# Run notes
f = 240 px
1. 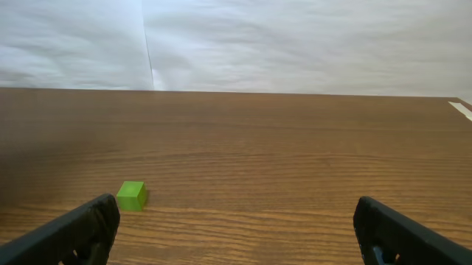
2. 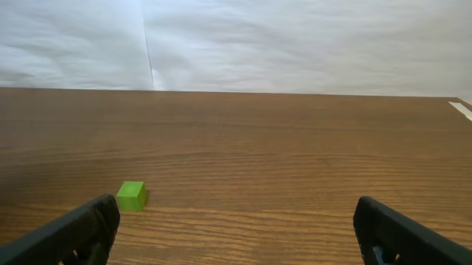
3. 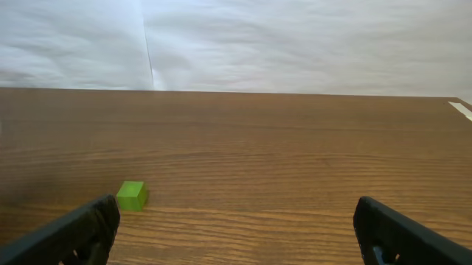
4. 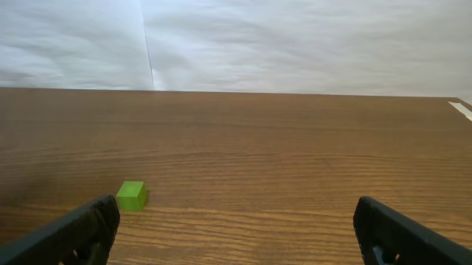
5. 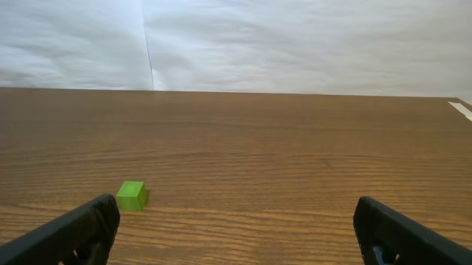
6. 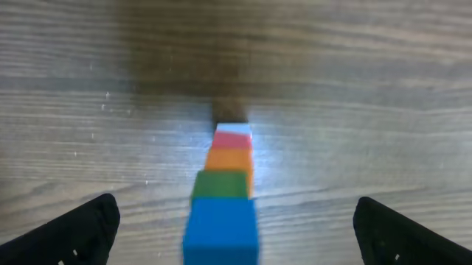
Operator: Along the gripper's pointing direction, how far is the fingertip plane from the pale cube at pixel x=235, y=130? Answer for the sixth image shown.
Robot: Roughly 88 millimetres ahead of the tips.
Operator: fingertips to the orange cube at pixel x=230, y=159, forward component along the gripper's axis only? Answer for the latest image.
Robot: It's 37 millimetres.
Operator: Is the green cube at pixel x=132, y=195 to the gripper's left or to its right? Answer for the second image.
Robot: The answer is left.
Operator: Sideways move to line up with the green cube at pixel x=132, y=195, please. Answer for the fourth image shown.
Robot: Around 132 millimetres left.
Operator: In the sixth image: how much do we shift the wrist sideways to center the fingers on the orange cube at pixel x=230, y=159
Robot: Just about 3 millimetres left.
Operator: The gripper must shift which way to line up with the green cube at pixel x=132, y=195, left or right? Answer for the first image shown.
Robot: Easy: left.
